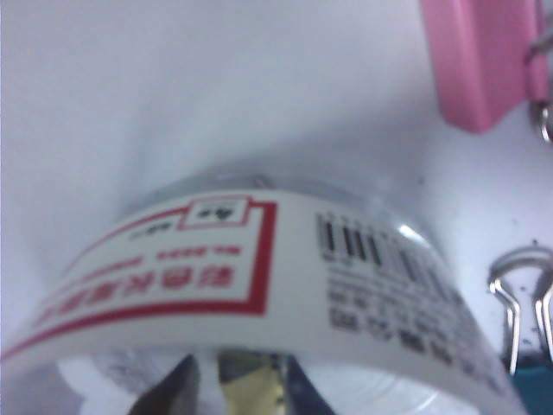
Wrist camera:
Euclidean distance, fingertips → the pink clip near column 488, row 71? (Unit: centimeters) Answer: Something like 7.9 cm.
